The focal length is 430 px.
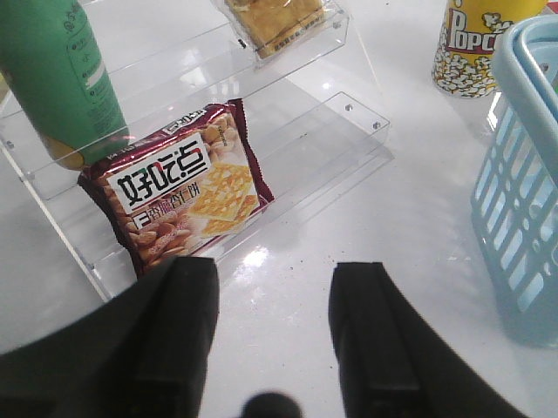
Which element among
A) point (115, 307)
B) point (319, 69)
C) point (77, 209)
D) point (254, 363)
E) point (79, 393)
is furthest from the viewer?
point (319, 69)

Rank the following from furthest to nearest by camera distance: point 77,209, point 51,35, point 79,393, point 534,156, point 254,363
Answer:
point 77,209, point 254,363, point 534,156, point 51,35, point 79,393

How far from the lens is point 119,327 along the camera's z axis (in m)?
0.080

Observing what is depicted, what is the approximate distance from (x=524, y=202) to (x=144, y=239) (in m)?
0.297

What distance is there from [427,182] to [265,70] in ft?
0.707

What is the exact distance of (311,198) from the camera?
1.522ft

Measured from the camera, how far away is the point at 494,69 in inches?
12.46

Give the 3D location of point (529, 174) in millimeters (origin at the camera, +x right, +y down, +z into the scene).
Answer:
(182, -11, 313)

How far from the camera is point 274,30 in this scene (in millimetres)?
413

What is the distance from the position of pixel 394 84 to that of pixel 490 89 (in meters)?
0.120

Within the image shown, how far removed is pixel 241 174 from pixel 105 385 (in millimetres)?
328

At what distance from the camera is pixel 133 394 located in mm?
76

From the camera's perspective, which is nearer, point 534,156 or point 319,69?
point 534,156

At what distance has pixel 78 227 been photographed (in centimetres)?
44.0

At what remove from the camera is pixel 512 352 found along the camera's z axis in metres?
0.355

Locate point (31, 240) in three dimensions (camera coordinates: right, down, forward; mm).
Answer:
(-248, 51, 432)

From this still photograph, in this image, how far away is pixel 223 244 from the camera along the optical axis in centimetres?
41.7

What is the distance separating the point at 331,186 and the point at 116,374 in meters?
0.413

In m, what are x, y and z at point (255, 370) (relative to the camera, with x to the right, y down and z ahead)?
(-0.020, 0.147, 0.348)

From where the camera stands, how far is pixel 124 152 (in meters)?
0.331

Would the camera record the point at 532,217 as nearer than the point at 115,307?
No

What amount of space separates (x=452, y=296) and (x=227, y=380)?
211 millimetres

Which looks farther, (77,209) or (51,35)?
(77,209)
